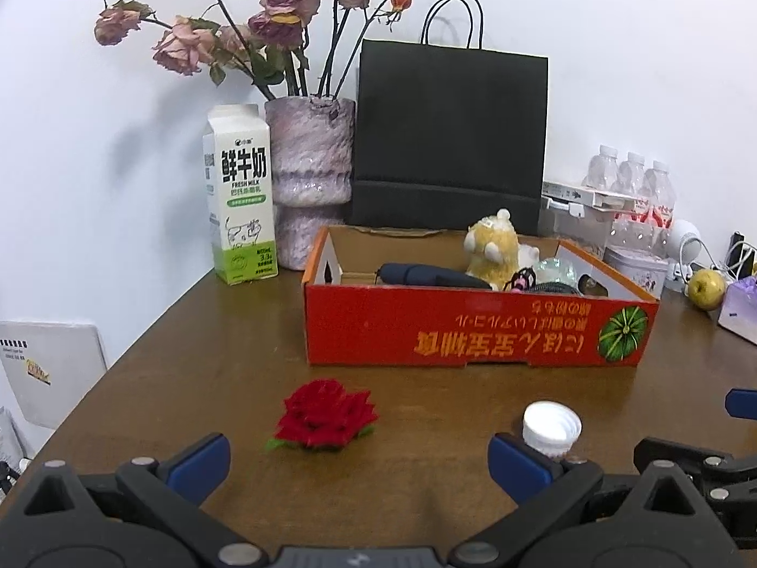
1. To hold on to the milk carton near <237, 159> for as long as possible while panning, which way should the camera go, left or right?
left
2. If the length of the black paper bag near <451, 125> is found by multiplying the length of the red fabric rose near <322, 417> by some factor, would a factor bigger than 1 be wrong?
no
